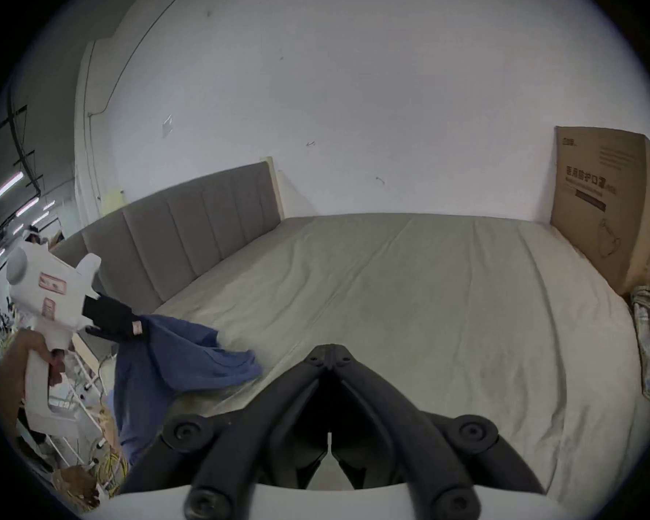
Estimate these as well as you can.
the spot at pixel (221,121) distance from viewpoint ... 1051 mm.
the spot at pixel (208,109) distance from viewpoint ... 1034 mm.
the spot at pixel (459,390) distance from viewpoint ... 215 mm.
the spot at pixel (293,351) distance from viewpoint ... 345 mm.
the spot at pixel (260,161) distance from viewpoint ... 1077 mm.
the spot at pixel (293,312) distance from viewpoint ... 441 mm.
